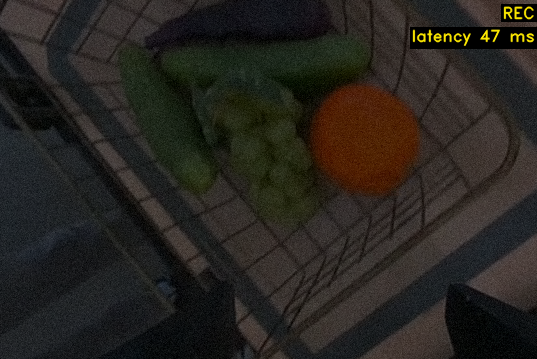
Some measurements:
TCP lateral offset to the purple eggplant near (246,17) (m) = left by 0.06
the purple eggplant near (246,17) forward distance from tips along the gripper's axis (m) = 0.25
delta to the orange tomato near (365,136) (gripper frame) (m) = right by 0.03, then up by 0.02, then forward by 0.17
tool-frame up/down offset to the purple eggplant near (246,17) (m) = up by 0.09
